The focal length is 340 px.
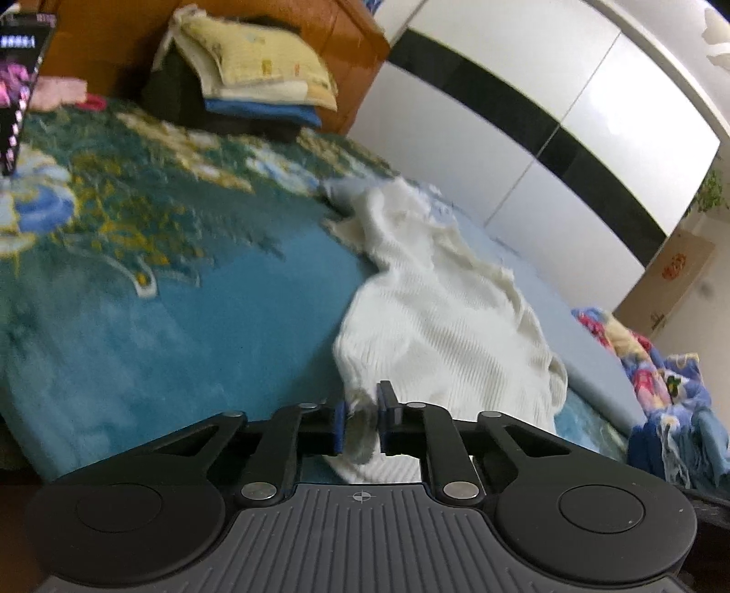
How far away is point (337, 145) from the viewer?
3.964 ft

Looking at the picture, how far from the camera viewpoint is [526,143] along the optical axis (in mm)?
1604

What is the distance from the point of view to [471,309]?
48.7cm

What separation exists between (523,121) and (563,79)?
416mm

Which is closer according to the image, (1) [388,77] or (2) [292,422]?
(2) [292,422]

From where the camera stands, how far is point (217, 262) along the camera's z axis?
262 mm

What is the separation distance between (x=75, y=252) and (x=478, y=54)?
7.019ft

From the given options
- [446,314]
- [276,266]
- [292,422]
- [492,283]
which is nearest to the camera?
[292,422]

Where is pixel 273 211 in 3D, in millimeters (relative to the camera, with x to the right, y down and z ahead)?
(-116, -134, 429)

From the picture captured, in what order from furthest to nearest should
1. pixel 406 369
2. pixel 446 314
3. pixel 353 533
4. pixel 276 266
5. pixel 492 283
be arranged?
1. pixel 492 283
2. pixel 446 314
3. pixel 276 266
4. pixel 406 369
5. pixel 353 533

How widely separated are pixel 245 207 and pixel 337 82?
112.9cm

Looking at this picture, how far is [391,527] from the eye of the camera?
0.051 meters

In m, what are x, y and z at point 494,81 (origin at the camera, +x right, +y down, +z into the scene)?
(0.762, -1.322, 1.517)

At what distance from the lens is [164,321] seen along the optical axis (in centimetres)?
18.3

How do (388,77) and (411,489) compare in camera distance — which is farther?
(388,77)

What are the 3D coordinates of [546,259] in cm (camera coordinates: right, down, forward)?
(110.0, -31.6, 180.4)

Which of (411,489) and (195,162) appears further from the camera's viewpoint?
(195,162)

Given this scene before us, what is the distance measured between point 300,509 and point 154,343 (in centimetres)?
15.5

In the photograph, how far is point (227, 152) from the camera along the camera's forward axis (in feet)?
1.709

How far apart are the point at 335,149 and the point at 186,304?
107.3 centimetres

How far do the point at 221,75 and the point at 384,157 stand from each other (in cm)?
152.1

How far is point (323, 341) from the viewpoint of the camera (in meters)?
0.267

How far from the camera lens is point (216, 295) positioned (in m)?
0.231
